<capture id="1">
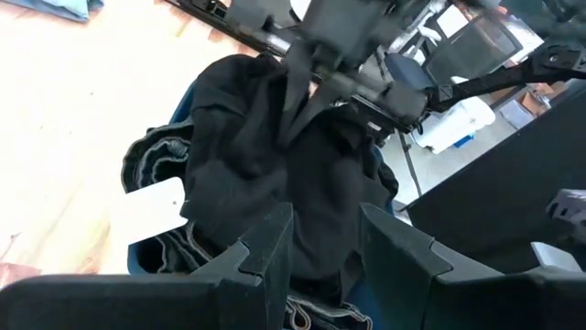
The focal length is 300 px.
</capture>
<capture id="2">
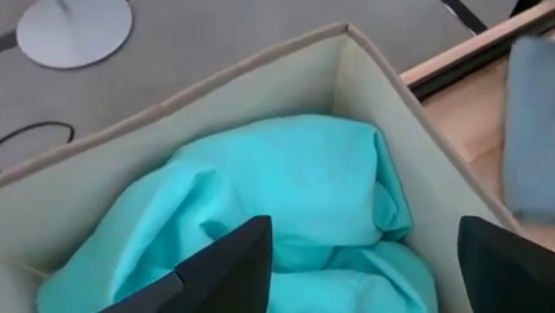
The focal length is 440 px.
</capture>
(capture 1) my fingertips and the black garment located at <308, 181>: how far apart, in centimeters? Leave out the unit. 16.3
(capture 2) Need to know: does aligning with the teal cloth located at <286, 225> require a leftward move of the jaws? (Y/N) Y
